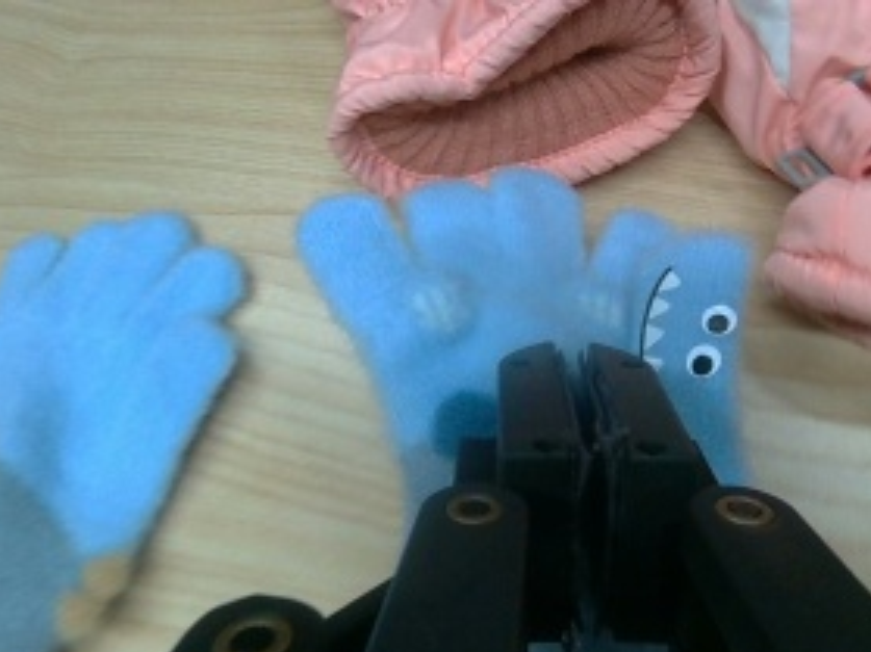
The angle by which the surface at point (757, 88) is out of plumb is 25 degrees.
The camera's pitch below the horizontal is 59 degrees.
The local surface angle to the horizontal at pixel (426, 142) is 67 degrees.
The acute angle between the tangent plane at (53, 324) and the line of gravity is 83 degrees.
